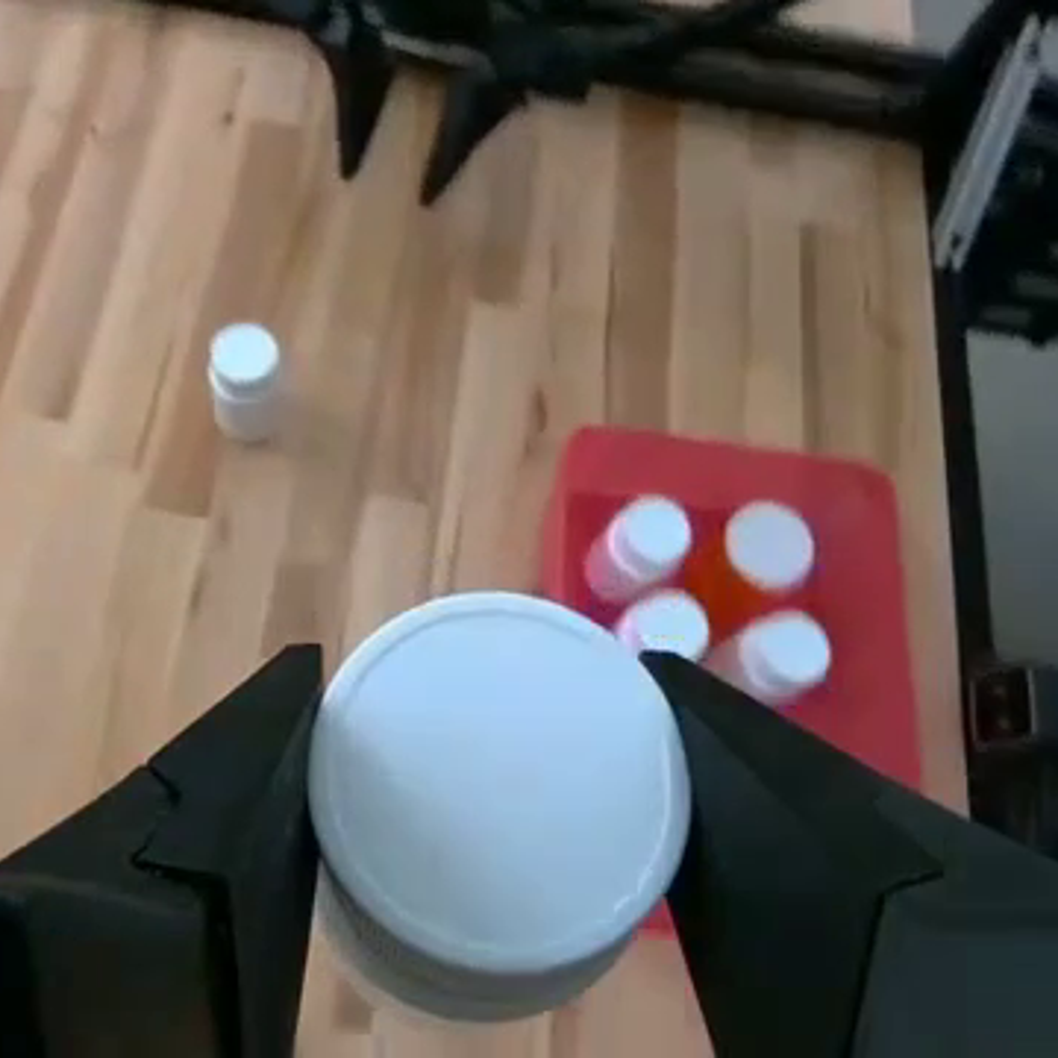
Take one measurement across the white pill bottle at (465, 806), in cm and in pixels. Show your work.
Physical size ≈ 3.5 cm
Edges: (310, 806), (689, 806)
Apparent size = 689 − 310 = 379 px
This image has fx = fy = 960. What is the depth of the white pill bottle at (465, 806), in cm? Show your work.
Depth = focal length × physical size / apparent size = 960 × 3.5 / 379 = 8.9 cm
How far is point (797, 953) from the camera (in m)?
0.072
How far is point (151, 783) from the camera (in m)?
0.072
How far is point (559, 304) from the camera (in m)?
0.618
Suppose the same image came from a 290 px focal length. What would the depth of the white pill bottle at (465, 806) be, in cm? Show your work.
Depth = focal length × physical size / apparent size = 290 × 3.5 / 379 = 2.7 cm
